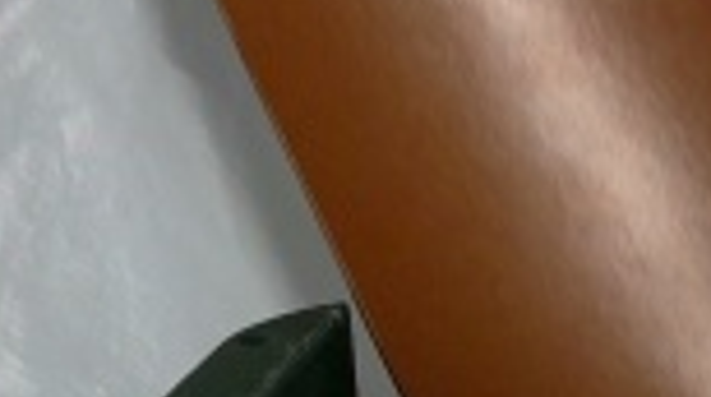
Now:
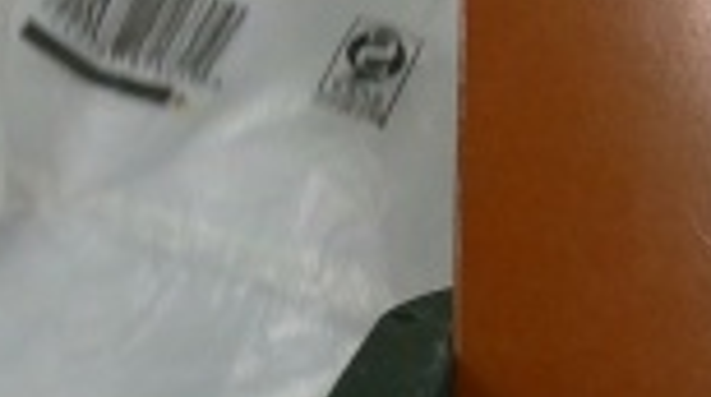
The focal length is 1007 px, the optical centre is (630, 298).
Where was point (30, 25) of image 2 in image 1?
out of view
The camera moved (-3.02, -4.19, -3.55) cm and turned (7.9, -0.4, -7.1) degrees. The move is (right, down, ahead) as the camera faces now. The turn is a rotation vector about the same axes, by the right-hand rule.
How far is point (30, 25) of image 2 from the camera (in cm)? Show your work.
Match in image 1: out of view, so can't triangulate
Depth ≈ 18.7 cm
